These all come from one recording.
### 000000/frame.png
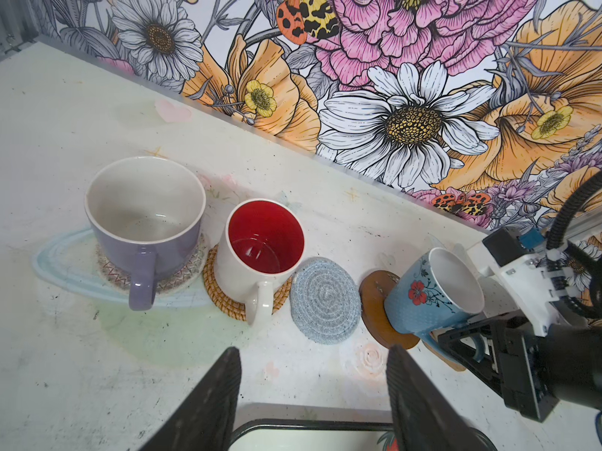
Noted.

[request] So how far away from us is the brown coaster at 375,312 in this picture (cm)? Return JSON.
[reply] {"value_cm": 35.5}
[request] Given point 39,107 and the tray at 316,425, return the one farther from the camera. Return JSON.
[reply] {"value": "point 39,107"}
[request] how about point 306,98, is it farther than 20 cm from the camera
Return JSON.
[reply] {"value": true}
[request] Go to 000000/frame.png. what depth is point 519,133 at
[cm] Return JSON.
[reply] {"value_cm": 46.4}
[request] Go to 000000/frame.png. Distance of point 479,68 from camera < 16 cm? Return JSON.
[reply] {"value": false}
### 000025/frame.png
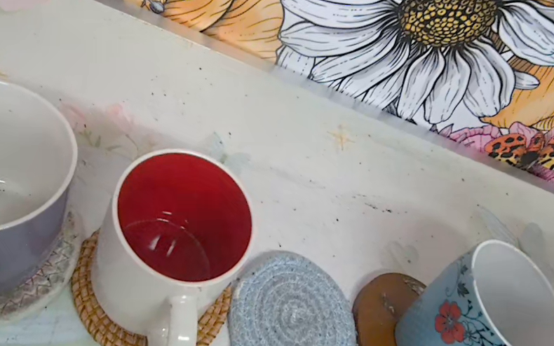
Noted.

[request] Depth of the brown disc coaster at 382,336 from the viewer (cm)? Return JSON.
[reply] {"value_cm": 38.1}
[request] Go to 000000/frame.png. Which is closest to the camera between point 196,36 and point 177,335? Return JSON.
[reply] {"value": "point 177,335"}
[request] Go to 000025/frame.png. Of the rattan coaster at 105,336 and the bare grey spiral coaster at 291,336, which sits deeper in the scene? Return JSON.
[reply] {"value": "bare grey spiral coaster"}
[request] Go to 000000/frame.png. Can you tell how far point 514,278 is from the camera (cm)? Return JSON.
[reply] {"value_cm": 22.6}
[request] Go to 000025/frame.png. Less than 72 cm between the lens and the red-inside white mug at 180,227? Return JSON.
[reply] {"value": true}
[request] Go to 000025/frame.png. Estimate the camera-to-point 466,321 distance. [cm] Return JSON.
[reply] {"value_cm": 30.4}
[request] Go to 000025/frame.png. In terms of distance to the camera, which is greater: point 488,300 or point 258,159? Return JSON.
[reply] {"value": "point 258,159"}
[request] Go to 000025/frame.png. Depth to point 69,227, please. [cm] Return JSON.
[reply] {"value_cm": 32.4}
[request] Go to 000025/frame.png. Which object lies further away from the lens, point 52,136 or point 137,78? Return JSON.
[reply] {"value": "point 137,78"}
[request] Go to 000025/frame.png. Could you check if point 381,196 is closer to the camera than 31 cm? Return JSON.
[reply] {"value": false}
